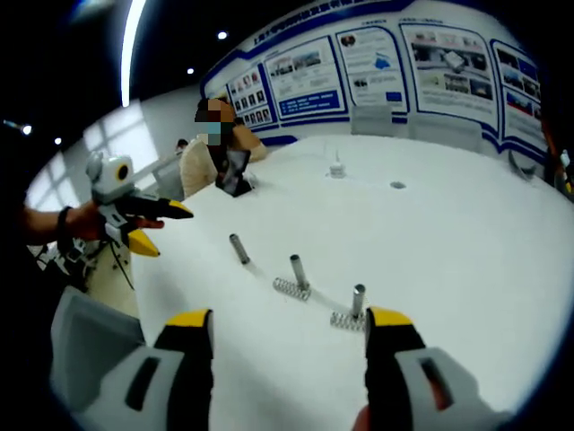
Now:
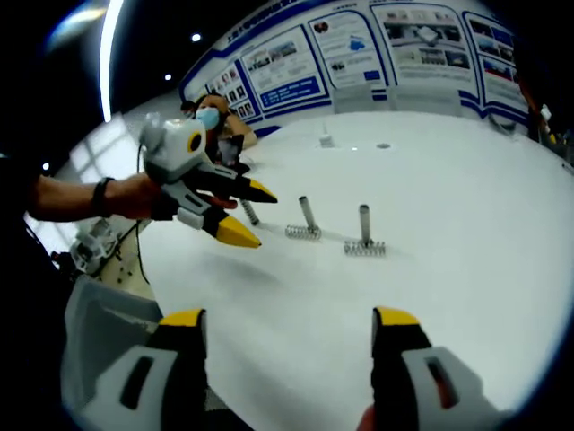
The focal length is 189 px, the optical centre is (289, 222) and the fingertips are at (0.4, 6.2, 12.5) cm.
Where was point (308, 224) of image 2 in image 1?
[298, 282]
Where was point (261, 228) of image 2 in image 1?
[249, 270]
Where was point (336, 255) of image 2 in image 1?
[323, 323]
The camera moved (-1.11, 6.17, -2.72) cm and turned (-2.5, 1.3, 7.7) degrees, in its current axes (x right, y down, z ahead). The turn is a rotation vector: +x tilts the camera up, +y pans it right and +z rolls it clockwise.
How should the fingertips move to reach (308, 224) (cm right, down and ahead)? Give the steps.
Same point in image 1: (298, 282)
Lens distortion: small
Without the rotation = (298, 282) rotated by (2.5, -1.3, -7.7) degrees = (301, 272)
Disparity in y = 272 − 224 = 48 px
Pixels from centre = 272 − 222 = 50 px
Depth = (focal length × move down − pixels from centre × move ahead) ÷ disparity = (189 × 6.17 − 50 × (-2.72)) ÷ 48 = (1166.13 − (-136)) ÷ 48 = 1302.13 ÷ 48 = 27.1 cm
Right of the camera = (x − centre x) × depth ÷ focal length = (308 − 289) × 27.1 ÷ 189 = 2.7 cm
Down from the camera = (y − centre y) × depth ÷ focal length = (224 − 222) × 27.1 ÷ 189 = 0.3 cm
From the fingertips = (right, down, depth) − fingertips = (2.7, 0.3, 27.1) − (0.4, 6.2, 12.5) = (2.3, -5.9, 14.6) cm
Between the fingers? no
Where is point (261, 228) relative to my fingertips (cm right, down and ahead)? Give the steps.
Same point in image 1: (249, 270)
Lens distortion: small
Without the rotation = (249, 270) rotated by (2.5, -1.3, -7.7) degrees = (251, 267)
Disparity in y = 267 − 228 = 39 px
Pixels from centre = 267 − 222 = 45 px
Depth = (focal length × move down − pixels from centre × move ahead) ÷ disparity = (189 × 6.17 − 45 × (-2.72)) ÷ 39 = (1166.13 − (-122.4)) ÷ 39 = 1288.53 ÷ 39 = 33.0 cm
Right of the camera = (x − centre x) × depth ÷ focal length = (261 − 289) × 33.0 ÷ 189 = -4.9 cm
Down from the camera = (y − centre y) × depth ÷ focal length = (228 − 222) × 33.0 ÷ 189 = 1.0 cm
From the fingertips = (right, down, depth) − fingertips = (-4.9, 1.0, 33.0) − (0.4, 6.2, 12.5) = (-5.3, -5.2, 20.5) cm
Between the fingers? no
